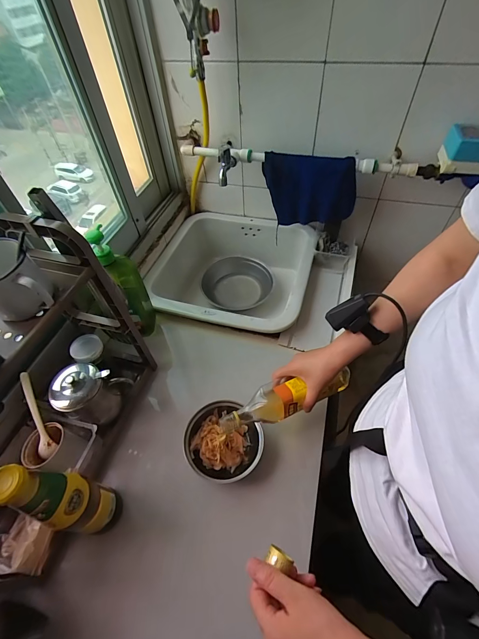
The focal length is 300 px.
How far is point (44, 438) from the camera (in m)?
0.52
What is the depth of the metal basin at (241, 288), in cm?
101.1
